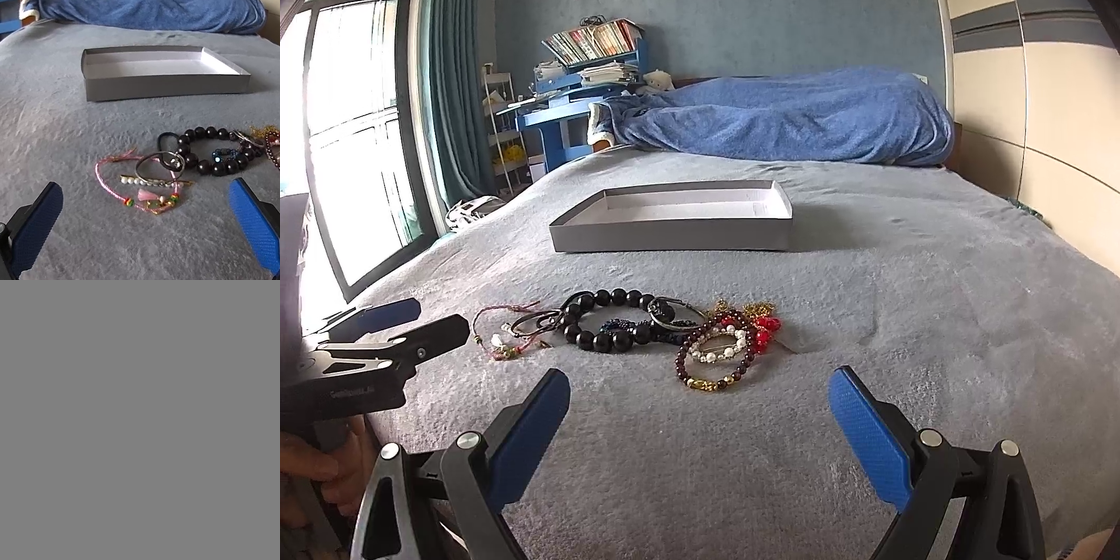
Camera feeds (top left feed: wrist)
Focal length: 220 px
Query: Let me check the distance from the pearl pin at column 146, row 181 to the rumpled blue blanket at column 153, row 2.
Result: Just about 42.4 inches.
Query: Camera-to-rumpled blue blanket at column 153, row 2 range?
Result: 37.6 inches.
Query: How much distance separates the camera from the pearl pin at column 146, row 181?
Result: Somewhere near 7.4 inches.
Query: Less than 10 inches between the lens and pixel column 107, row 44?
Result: no
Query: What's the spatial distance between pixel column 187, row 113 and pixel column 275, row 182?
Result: That's roughly 6.0 inches.
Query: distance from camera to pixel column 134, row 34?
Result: Approximately 28.5 inches.
